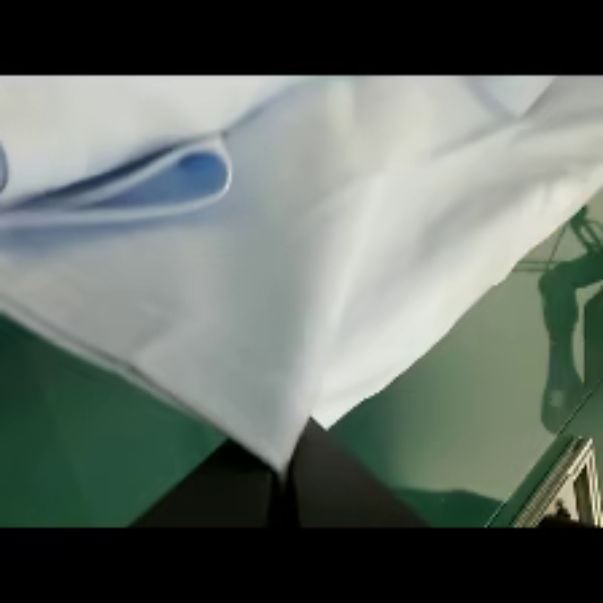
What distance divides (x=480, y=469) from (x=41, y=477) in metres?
0.40

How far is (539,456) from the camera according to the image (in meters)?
0.64

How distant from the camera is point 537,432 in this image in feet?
2.08

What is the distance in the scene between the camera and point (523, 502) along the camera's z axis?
62.5cm

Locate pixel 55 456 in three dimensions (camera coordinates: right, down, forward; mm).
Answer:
(-105, 67, 300)

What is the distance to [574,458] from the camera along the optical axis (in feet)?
2.30

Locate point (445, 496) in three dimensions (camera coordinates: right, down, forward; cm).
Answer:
(13.4, 15.1, 52.8)

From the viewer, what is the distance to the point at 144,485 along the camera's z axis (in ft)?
1.09

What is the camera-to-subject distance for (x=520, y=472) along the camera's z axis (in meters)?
0.62

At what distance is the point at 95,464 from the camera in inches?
12.39

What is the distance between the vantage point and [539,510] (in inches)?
25.52

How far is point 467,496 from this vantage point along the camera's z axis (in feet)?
1.81

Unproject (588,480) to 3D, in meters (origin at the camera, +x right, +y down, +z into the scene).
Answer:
(0.347, 0.191, 0.730)
